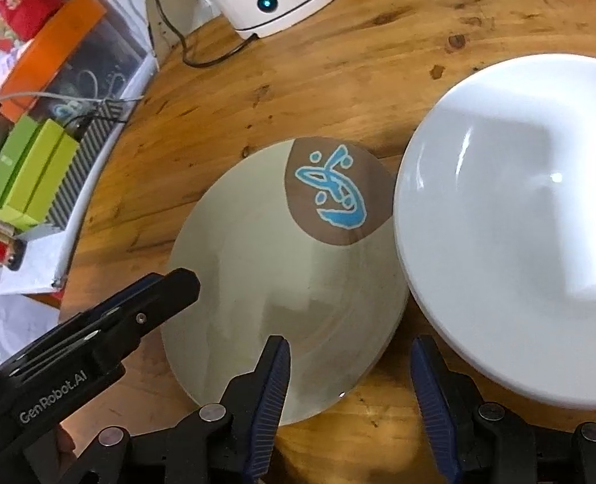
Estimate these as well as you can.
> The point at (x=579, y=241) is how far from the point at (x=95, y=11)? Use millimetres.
742 mm.
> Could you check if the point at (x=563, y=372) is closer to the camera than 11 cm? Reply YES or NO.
YES.
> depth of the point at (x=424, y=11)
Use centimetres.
22 cm.
